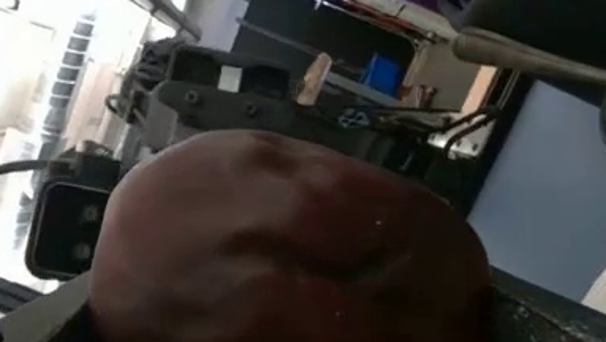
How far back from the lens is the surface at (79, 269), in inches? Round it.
Estimated at 9 in.
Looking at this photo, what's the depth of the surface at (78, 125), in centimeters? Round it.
Somewhere near 376 cm.
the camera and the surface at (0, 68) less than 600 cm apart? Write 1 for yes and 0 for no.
1
